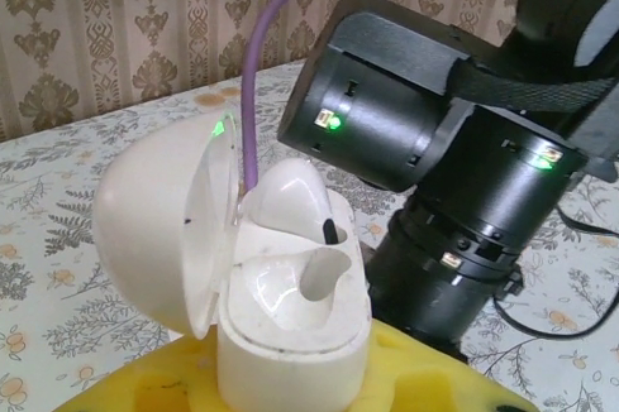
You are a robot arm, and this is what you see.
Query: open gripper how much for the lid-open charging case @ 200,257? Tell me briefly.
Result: To fit around the lid-open charging case @ 200,257, the fingers should spread 4.3 cm.
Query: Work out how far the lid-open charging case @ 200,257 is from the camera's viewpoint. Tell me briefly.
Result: The camera sees the lid-open charging case @ 200,257 at a depth of 6.6 cm.
